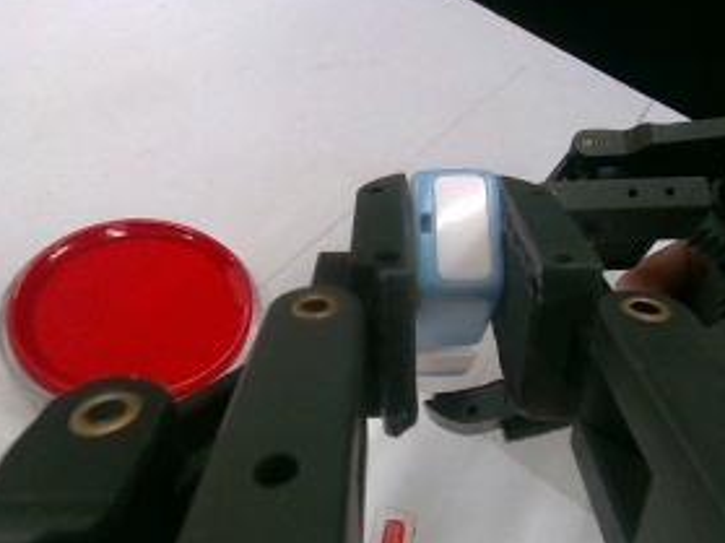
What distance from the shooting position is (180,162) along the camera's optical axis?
0.263 m

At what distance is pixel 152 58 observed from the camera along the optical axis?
309 mm

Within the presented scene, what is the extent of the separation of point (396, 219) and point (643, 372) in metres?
0.048

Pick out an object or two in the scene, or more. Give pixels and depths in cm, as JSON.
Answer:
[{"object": "tiny red sticker", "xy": [393, 541], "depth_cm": 17.7}]

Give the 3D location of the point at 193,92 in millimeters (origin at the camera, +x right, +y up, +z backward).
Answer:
(-86, 92, -298)

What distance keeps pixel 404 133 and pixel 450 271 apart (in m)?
0.234

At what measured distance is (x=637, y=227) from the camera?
0.522 feet

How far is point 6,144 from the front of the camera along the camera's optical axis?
24.7 centimetres

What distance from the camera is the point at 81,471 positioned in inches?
2.18

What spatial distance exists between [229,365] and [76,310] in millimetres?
52

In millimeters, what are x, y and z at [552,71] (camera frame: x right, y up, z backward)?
(144, 152, -417)

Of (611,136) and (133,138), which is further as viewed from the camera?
(133,138)

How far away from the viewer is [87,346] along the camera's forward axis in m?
0.184

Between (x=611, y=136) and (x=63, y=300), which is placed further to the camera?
(x=63, y=300)

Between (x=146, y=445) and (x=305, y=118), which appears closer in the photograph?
(x=146, y=445)

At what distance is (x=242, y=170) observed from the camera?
10.60 inches

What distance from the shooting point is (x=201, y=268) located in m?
0.212

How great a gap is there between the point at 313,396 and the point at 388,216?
4.4 cm
